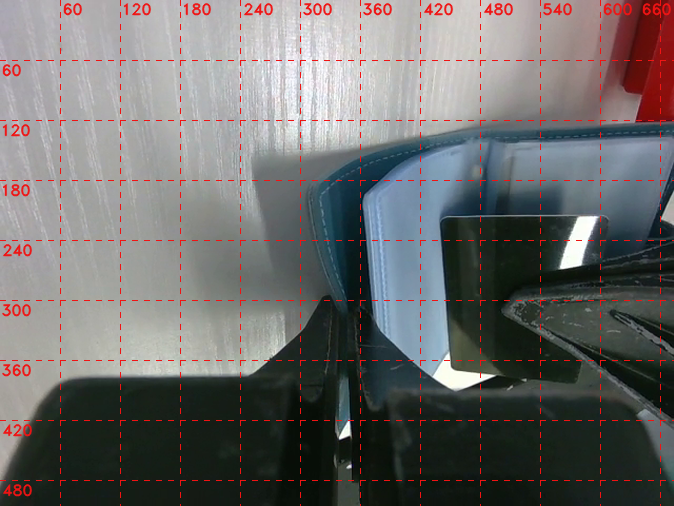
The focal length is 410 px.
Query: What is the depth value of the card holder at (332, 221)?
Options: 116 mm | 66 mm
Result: 116 mm
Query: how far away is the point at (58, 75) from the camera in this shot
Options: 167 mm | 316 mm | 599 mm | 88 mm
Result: 88 mm
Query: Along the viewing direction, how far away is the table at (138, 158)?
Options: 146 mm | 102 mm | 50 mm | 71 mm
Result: 102 mm
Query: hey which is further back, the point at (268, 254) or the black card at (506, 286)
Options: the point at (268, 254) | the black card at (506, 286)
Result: the black card at (506, 286)
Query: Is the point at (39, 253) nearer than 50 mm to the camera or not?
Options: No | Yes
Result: No
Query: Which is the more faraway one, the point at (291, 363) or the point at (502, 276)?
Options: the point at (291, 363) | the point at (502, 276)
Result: the point at (502, 276)
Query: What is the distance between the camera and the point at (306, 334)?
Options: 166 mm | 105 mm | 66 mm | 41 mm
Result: 105 mm
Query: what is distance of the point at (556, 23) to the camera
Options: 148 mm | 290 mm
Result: 148 mm
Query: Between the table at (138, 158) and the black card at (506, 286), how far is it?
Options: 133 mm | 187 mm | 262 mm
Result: 133 mm
